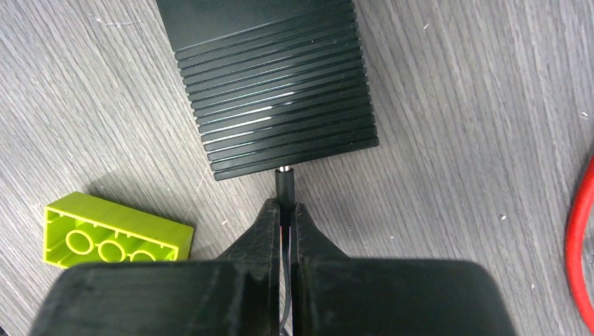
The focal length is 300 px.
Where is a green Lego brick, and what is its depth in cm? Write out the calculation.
Pixel: (97, 231)
Opposite edges: (45, 229), (192, 229)
Apparent size = 192 − 45 = 147 px
True size ≈ 6.6 cm
Depth = focal length × true size / apparent size = 300 × 6.6 / 147 = 13.5 cm
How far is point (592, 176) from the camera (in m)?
0.13
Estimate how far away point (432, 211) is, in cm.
14.6
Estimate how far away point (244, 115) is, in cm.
10.9
